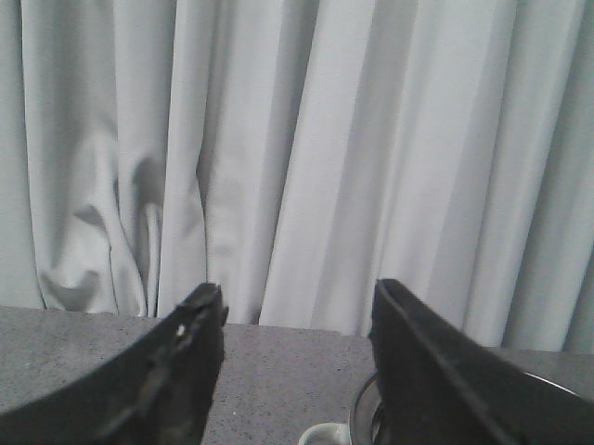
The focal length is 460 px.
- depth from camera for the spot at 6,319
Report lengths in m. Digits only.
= 0.638
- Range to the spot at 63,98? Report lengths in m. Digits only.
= 0.619
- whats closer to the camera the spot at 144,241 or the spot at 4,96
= spot at 4,96
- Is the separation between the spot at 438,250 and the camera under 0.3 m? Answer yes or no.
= No
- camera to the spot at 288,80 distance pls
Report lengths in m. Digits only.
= 0.630
